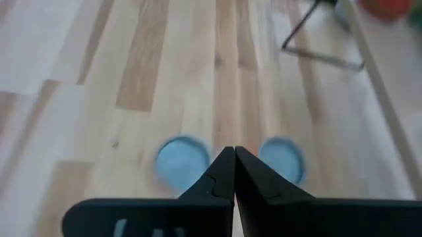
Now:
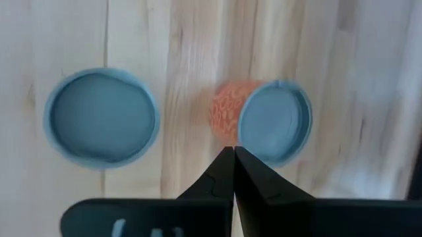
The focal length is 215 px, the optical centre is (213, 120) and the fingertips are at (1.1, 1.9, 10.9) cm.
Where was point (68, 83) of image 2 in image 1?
[165, 144]
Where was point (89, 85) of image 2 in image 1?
[173, 146]
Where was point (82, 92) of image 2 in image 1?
[171, 149]
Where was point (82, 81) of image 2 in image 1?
[172, 143]
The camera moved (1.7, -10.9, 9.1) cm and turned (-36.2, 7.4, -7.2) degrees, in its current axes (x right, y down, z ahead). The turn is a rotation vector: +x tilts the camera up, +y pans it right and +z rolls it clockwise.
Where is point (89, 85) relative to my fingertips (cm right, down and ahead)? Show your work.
Same point in image 1: (173, 146)
Lens distortion: small
With the camera's turn undone = (173, 146) rotated by (36.2, -7.4, 7.2) degrees = (140, -11)
Parallax in y = -11 - 85 = -96 px
Pixels from centre = -11 - 120 = -131 px
Depth = (focal length * move down - pixels from centre * move ahead) / parallax = (215 * (-10.9) - (-131) * 9.1) / (-96) = (-2343.5 - (-1192.1)) / (-96) = -1151.4 / (-96) = 12.0 cm
Right of the camera = (x - centre x) * depth / focal length = (89 - 213) * 12.0 / 215 = -6.9 cm
Down from the camera = (y - centre y) * depth / focal length = (85 - 120) * 12.0 / 215 = -2.0 cm
Offset = (right, down, depth) - fingertips = (-6.9, -2.0, 12.0) - (1.1, 1.9, 10.9) = (-8.0, -3.9, 1.1) cm
Between the fingers? no
